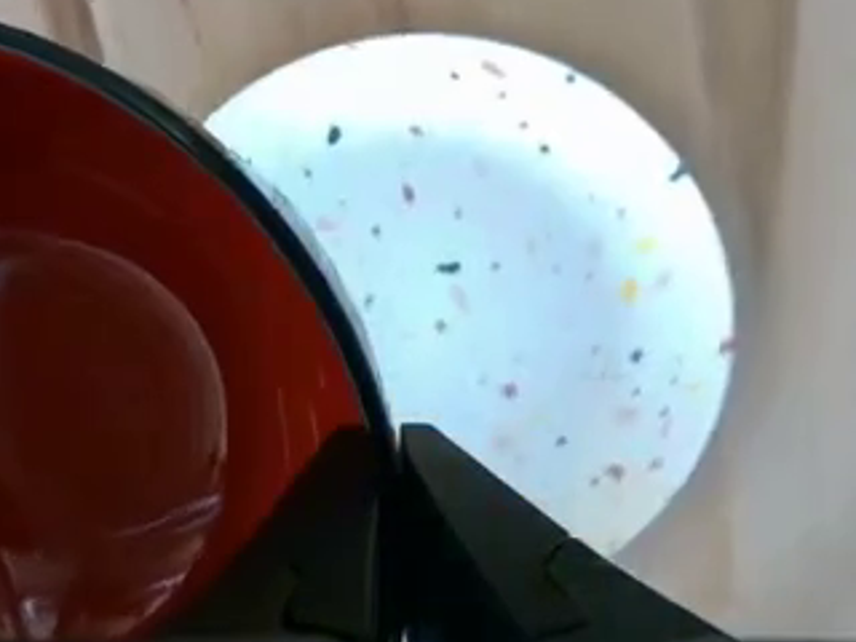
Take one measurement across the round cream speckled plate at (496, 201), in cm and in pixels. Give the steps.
Actual span ≈ 18.6 cm
Edge pixels: (376, 39), (671, 495)
Apparent span = sqrt((671 - 376)^2 + (495 - 39)^2) = 543 px
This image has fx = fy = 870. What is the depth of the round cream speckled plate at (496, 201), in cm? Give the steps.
Depth = focal length * actual span / apparent span = 870 * 18.6 / 543 = 29.8 cm
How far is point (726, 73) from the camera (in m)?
0.263
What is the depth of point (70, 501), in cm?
14.4
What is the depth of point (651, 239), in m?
0.278
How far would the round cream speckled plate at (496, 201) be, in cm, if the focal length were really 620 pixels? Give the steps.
Depth = focal length * actual span / apparent span = 620 * 18.6 / 543 = 21.2 cm
